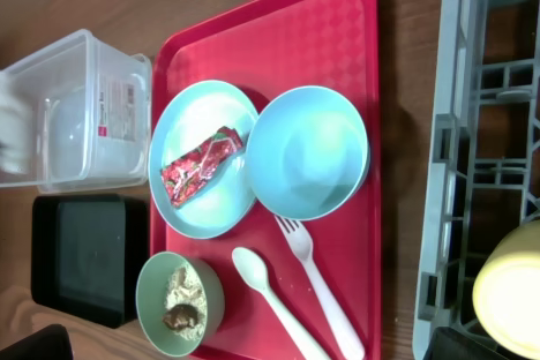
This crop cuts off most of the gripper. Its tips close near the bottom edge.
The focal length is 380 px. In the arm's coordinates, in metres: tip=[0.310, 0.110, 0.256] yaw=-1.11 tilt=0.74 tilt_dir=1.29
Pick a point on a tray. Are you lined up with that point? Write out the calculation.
Tray: pixel (275, 46)
Spot straight below the gripper: (427, 261)
Error right in the image ≈ -0.149 m
Error up in the image ≈ 0.224 m
Image right, in the arm's axes = (cos(yaw), sin(yaw)) = (cos(-1.11), sin(-1.11)) = (0.445, -0.896)
Image up, in the arm's axes = (-sin(yaw), cos(yaw)) = (0.896, 0.445)
Move = error right × image right + error up × image up = -0.149 × (0.445, -0.896) + 0.224 × (0.896, 0.445) = (0.134, 0.233) m
Target = tip + move = (0.310, 0.110) + (0.134, 0.233) = (0.444, 0.343) m
Length of the move = √(0.134² + 0.233²) = 0.269 m
Lined up (within 0.02 m)? 0.269 ≥ 0.02, so no
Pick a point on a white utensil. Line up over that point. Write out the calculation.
White utensil: pixel (249, 264)
Spot straight below the gripper: (427, 261)
Error right in the image ≈ -0.177 m
Error up in the image ≈ -0.014 m
Image right, in the arm's axes = (cos(yaw), sin(yaw)) = (cos(-1.11), sin(-1.11)) = (0.445, -0.896)
Image up, in the arm's axes = (-sin(yaw), cos(yaw)) = (0.896, 0.445)
Move = error right × image right + error up × image up = -0.177 × (0.445, -0.896) + (-0.014) × (0.896, 0.445) = (-0.091, 0.152) m
Target = tip + move = (0.310, 0.110) + (-0.091, 0.152) = (0.219, 0.262) m
Length of the move = √((-0.091)² + 0.152²) = 0.177 m
Lined up already (within 0.02 m)? 0.177 ≥ 0.02, so no
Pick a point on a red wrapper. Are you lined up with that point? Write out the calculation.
Red wrapper: pixel (188, 173)
Spot straight below the gripper: (427, 261)
Error right in the image ≈ -0.267 m
Error up in the image ≈ 0.091 m
Image right, in the arm's axes = (cos(yaw), sin(yaw)) = (cos(-1.11), sin(-1.11)) = (0.445, -0.896)
Image up, in the arm's axes = (-sin(yaw), cos(yaw)) = (0.896, 0.445)
Move = error right × image right + error up × image up = -0.267 × (0.445, -0.896) + 0.091 × (0.896, 0.445) = (-0.037, 0.280) m
Target = tip + move = (0.310, 0.110) + (-0.037, 0.280) = (0.273, 0.390) m
Length of the move = √((-0.037)² + 0.280²) = 0.282 m
Lined up (within 0.02 m)? 0.282 ≥ 0.02, so no
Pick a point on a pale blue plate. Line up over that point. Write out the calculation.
Pale blue plate: pixel (211, 105)
Spot straight below the gripper: (427, 261)
Error right in the image ≈ -0.235 m
Error up in the image ≈ 0.172 m
Image right, in the arm's axes = (cos(yaw), sin(yaw)) = (cos(-1.11), sin(-1.11)) = (0.445, -0.896)
Image up, in the arm's axes = (-sin(yaw), cos(yaw)) = (0.896, 0.445)
Move = error right × image right + error up × image up = -0.235 × (0.445, -0.896) + 0.172 × (0.896, 0.445) = (0.050, 0.287) m
Target = tip + move = (0.310, 0.110) + (0.050, 0.287) = (0.360, 0.397) m
Length of the move = √(0.050² + 0.287²) = 0.291 m
Lined up already (within 0.02 m)? 0.291 ≥ 0.02, so no
